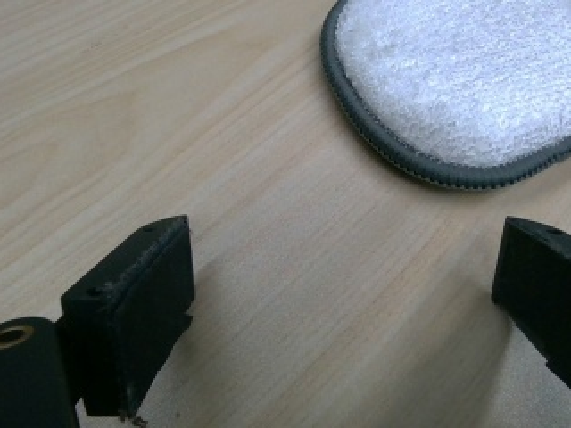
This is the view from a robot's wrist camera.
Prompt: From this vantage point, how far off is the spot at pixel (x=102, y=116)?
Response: 138 mm

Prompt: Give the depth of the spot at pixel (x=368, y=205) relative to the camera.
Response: 116 mm

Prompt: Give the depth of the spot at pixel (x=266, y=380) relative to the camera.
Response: 96 mm

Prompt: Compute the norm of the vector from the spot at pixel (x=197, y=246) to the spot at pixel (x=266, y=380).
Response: 42 mm

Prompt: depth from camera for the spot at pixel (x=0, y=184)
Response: 127 mm

